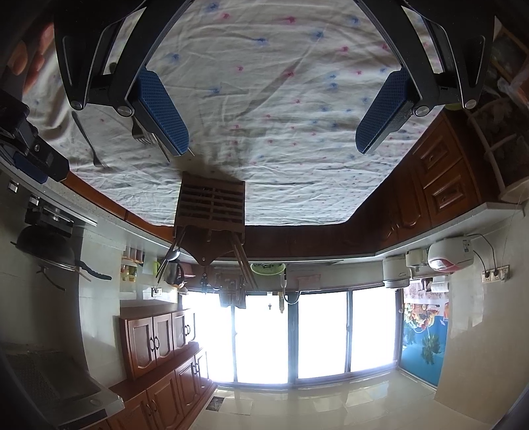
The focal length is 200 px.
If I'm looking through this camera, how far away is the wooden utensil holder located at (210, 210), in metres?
around 0.40 m
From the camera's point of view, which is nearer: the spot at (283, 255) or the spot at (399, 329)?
the spot at (283, 255)
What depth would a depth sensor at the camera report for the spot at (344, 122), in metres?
around 0.27 m
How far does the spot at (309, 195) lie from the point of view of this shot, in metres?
around 0.52 m
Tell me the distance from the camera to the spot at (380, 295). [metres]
around 2.09 m
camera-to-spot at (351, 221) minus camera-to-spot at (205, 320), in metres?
around -0.41 m
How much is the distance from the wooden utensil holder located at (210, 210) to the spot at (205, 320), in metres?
around 2.14 m
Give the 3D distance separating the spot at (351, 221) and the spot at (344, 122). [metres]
around 1.46 m
